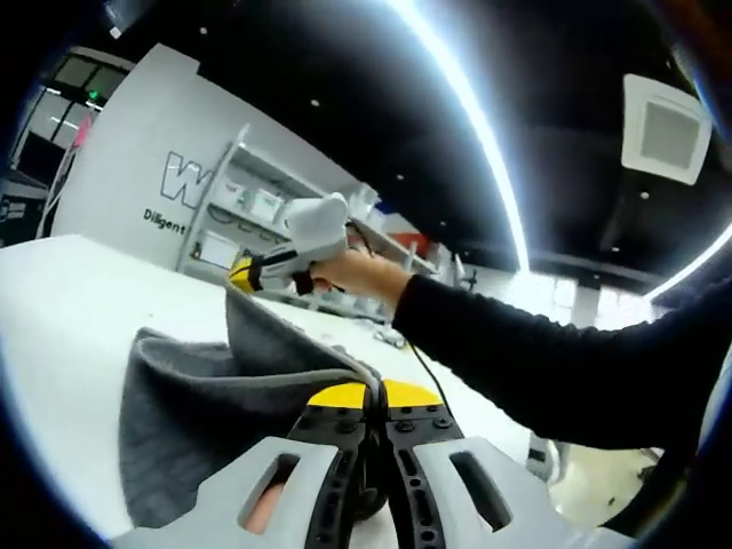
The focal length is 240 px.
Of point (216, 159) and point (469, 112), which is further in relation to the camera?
point (216, 159)

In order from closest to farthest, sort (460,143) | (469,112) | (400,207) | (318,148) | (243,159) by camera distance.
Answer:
1. (469,112)
2. (243,159)
3. (460,143)
4. (318,148)
5. (400,207)

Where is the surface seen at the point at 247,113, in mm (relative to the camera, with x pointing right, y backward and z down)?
(-1466, -2154, -1909)

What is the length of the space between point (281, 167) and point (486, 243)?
423.3cm

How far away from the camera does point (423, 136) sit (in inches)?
100.22

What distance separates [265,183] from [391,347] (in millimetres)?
2399

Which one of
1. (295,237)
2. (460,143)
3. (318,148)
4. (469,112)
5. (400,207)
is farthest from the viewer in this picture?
(400,207)

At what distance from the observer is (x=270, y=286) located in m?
0.28

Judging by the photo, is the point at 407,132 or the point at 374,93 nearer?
the point at 374,93

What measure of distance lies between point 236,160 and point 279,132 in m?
0.79

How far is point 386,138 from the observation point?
8.997 ft

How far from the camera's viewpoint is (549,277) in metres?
4.65

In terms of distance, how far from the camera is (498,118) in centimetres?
188.2

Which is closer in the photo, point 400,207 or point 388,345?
point 388,345

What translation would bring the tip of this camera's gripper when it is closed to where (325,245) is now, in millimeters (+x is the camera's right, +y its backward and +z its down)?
(-47, -138, -82)

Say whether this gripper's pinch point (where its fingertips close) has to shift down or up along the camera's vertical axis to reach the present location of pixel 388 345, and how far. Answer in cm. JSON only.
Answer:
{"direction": "down", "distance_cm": 27.4}

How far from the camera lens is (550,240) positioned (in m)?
3.64

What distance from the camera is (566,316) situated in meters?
4.11

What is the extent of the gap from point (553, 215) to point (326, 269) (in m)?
4.08

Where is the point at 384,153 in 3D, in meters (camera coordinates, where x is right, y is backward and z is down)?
(0.195, -3.013, -1.631)

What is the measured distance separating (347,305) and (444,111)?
8.878 ft

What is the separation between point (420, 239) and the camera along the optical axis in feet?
16.58

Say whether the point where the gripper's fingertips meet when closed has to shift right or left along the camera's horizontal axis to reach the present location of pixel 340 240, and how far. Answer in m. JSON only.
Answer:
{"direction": "left", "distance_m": 0.031}

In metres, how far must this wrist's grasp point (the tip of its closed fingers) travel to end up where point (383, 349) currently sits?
0.88

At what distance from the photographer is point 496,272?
5.60 m

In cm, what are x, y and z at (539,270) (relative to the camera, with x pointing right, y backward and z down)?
(409.6, -486.0, -8.1)

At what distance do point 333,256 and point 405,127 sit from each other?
2811mm
